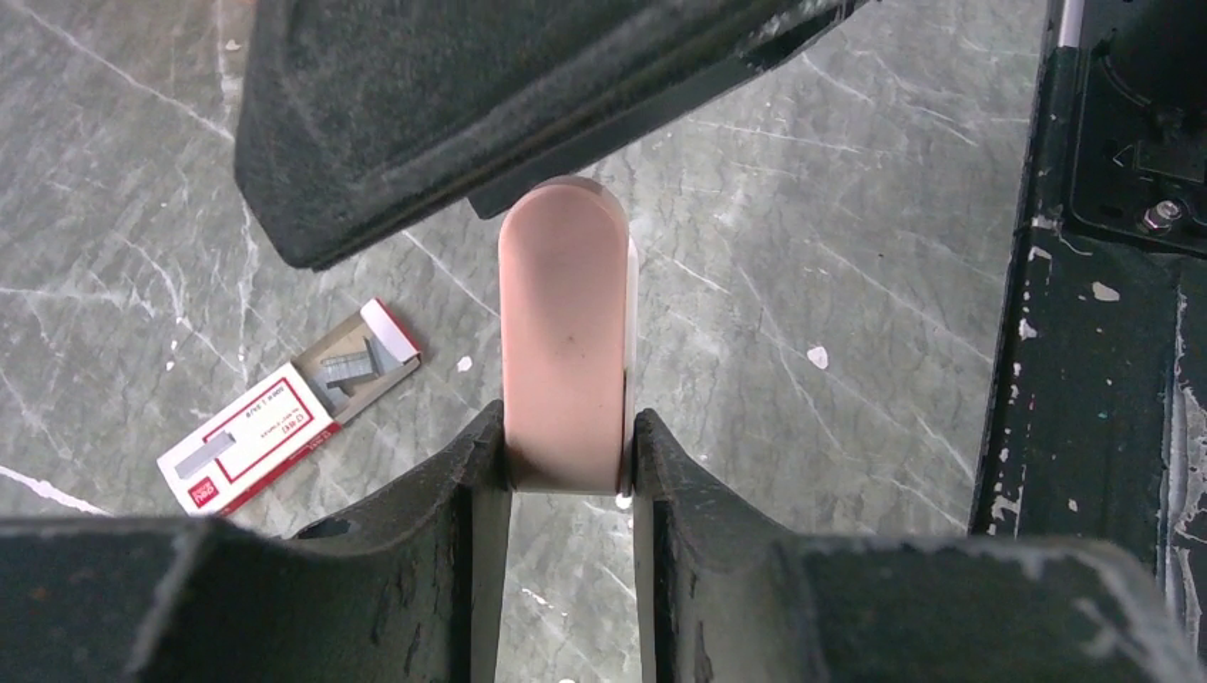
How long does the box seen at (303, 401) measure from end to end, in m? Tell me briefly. It's about 0.116 metres long.
